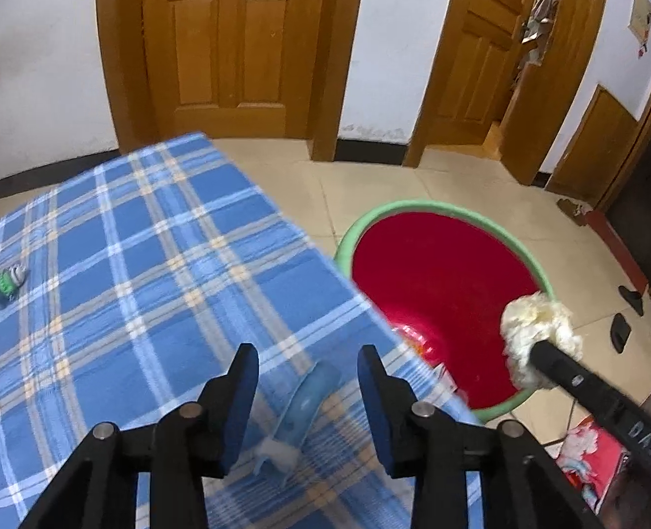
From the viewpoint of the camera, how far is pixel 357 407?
0.167m

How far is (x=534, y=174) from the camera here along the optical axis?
60.54 inches

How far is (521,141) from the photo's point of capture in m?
1.574

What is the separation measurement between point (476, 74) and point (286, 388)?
6.279 feet

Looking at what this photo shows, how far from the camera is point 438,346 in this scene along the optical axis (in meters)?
0.474

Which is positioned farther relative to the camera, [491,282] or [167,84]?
[167,84]

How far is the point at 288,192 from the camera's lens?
117.0 cm

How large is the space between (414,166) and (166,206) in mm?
1380

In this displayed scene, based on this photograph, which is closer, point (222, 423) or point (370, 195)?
point (222, 423)

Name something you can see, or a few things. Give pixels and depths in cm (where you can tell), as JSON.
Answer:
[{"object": "pale blue plastic scrap", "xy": [308, 405], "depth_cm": 15.6}, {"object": "red basin", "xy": [443, 210], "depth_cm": 33.5}, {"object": "small green wrapper", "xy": [8, 286]}]

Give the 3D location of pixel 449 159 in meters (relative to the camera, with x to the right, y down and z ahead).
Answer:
(0.715, -0.605, 1.587)

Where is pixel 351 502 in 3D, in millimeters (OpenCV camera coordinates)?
(16, 128, 128)

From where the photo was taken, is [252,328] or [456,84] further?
[456,84]

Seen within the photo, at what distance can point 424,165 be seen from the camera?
1479mm

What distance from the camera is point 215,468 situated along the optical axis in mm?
60

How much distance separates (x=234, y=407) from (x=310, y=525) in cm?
10.4

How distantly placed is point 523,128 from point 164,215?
211.4cm

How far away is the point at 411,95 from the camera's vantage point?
1.135 meters
